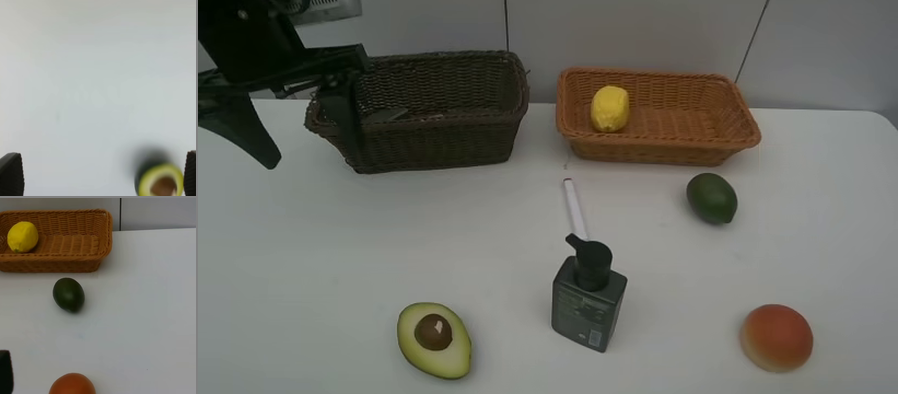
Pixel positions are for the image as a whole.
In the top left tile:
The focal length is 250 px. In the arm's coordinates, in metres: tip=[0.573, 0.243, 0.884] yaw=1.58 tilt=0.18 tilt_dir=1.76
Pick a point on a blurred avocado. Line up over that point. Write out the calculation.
Blurred avocado: at (159, 183)
Spot straight below the gripper: (73, 75)
Error right in the image ≈ 0.094 m
Error up in the image ≈ -0.129 m
Image right, in the arm's axes = (cos(yaw), sin(yaw)) = (cos(1.58), sin(1.58)) = (-0.009, 1.000)
Image up, in the arm's axes = (-sin(yaw), cos(yaw)) = (-1.000, -0.009)
Move = error right × image right + error up × image up = 0.094 × (-0.009, 1.000) + (-0.129) × (-1.000, -0.009) = (0.128, 0.095) m
Goal = tip + move = (0.573, 0.243) + (0.128, 0.095) = (0.701, 0.338) m
Distance to move = √(0.128² + 0.095²) = 0.159 m
Lined up to begin with (within 0.02 m)? 0.159 ≥ 0.02, so no
